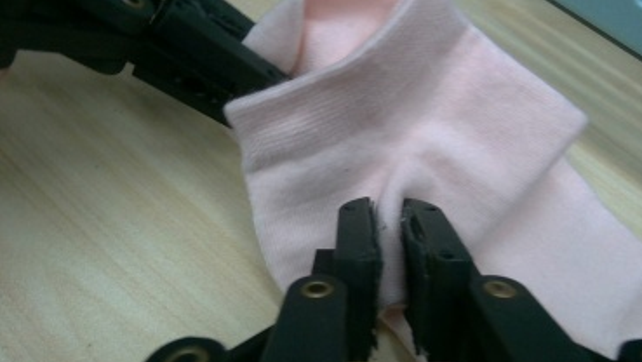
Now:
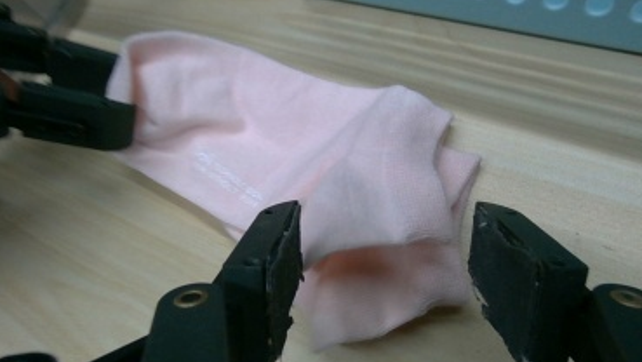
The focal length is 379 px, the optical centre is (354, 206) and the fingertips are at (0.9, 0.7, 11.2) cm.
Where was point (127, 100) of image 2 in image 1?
[287, 66]
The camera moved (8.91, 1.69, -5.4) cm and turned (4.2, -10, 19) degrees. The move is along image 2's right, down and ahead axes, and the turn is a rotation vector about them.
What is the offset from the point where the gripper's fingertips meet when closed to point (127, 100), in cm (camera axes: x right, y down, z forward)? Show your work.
In image 1: (287, 66)
Lens distortion: small
Corrected for the turn = (287, 66) rotated by (-4.2, 10, -19) degrees = (318, 117)
Parallax in x = 318 - 127 = 191 px
Pixels from centre = 318 - 354 = -36 px
Depth = (focal length · move right - pixels from centre · move ahead) / parallax = (379 · 8.91 - (-36) · (-5.4)) / 191 = (3376.89 - 194.4) / 191 = 3182.49 / 191 = 16.7 cm
Right of the camera = (x - centre x) · depth / focal length = (127 - 354) · 16.7 / 379 = -10.0 cm
Down from the camera = (y - centre y) · depth / focal length = (100 - 206) · 16.7 / 379 = -4.7 cm
From the fingertips = (right, down, depth) - fingertips = (-10.0, -4.7, 16.7) - (0.9, 0.7, 11.2) = (-10.9, -5.4, 5.5) cm
Between the fingers? no
